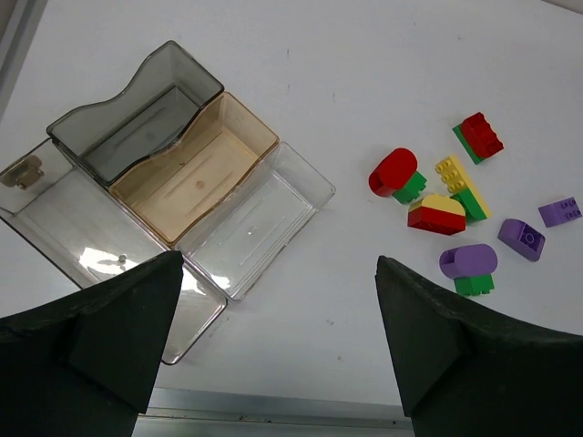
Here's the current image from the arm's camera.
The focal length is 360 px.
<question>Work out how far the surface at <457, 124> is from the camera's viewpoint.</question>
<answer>52.9cm.</answer>
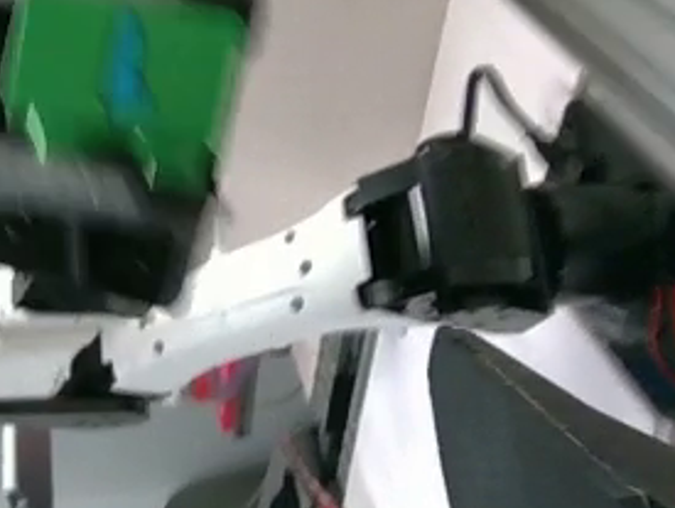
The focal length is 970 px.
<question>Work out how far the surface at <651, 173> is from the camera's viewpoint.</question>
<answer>51.0cm.</answer>
